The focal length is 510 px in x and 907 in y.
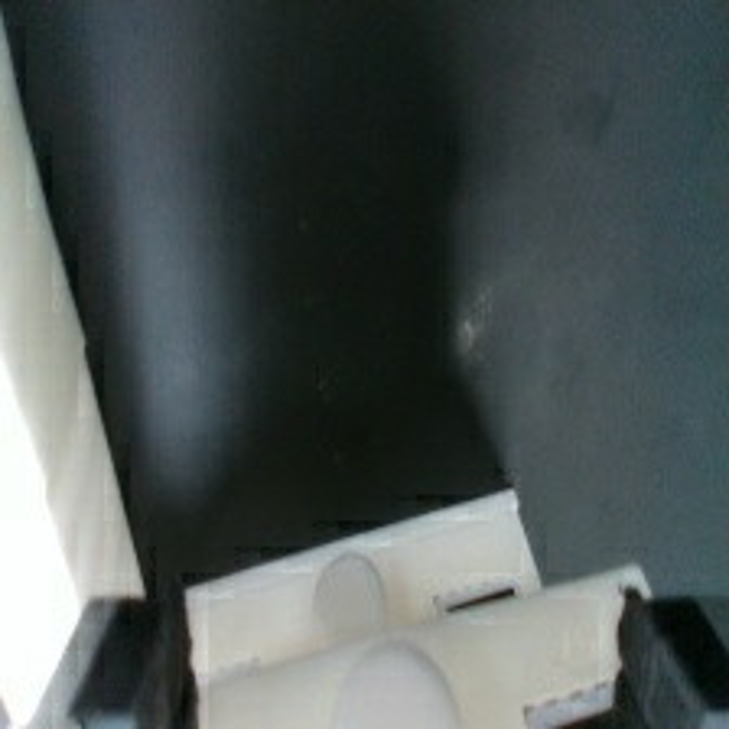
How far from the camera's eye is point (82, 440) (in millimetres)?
119

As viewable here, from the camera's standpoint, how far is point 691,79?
13.0 centimetres

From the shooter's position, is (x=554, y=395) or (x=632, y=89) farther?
(x=554, y=395)

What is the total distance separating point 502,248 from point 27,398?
10.9cm

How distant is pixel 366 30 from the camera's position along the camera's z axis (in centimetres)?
11.2

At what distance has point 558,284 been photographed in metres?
0.143

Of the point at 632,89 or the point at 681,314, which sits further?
the point at 681,314

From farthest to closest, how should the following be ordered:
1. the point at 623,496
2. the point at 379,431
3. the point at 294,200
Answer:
the point at 623,496 → the point at 379,431 → the point at 294,200

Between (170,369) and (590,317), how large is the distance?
0.379 ft

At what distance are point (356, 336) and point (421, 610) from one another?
50 millimetres

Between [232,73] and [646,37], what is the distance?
97mm

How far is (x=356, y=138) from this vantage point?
0.119 metres

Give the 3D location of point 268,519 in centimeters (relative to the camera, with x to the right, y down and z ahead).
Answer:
(-3.0, 2.7, 15.1)

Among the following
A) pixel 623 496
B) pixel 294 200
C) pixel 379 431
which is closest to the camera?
pixel 294 200

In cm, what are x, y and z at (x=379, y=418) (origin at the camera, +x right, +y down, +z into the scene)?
(0.3, 1.0, 14.7)

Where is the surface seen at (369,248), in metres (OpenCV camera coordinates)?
(0.000, -0.016, 0.129)

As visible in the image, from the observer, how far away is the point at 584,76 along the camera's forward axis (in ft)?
0.408

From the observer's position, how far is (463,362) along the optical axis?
146 mm

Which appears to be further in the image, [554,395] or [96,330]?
[554,395]

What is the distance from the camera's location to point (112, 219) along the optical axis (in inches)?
4.53

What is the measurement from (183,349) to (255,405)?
0.020 metres

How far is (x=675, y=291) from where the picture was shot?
0.151 metres

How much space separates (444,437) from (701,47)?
0.284 feet
